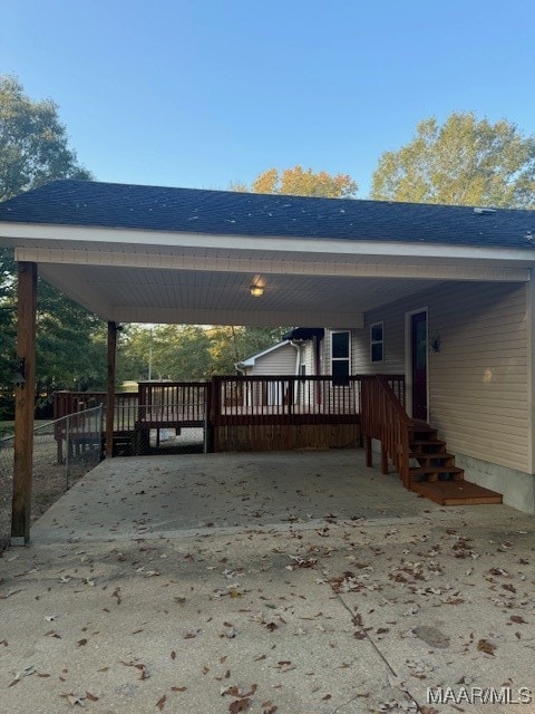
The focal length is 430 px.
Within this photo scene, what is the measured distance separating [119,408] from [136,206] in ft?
20.9

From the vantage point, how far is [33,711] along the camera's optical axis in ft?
6.68

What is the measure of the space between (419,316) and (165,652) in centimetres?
676

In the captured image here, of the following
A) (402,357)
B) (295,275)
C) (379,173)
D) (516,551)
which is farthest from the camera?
(379,173)

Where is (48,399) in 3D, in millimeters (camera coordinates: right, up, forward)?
(-10183, -1995, 20109)

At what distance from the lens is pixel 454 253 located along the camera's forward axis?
15.2 feet

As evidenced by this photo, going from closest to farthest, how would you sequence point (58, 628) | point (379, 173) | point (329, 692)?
point (329, 692), point (58, 628), point (379, 173)

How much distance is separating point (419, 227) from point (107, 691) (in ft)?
17.2

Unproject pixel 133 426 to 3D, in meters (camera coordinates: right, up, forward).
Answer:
(-3.19, -1.65, 10.27)

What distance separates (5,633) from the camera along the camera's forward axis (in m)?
2.68

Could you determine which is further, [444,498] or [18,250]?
[444,498]

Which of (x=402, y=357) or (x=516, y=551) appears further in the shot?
(x=402, y=357)

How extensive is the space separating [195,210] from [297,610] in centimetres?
414

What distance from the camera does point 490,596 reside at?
3109 mm

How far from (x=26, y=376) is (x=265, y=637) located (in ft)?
10.5

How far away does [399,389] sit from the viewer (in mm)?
8297

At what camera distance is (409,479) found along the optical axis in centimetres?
611

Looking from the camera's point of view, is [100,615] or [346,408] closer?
[100,615]

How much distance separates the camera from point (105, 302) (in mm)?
8234

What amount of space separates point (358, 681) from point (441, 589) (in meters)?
1.28

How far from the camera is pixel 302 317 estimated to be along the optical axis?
10016 millimetres

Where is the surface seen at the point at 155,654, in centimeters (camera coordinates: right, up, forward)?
(-64, -170, 247)

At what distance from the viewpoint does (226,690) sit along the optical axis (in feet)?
7.13
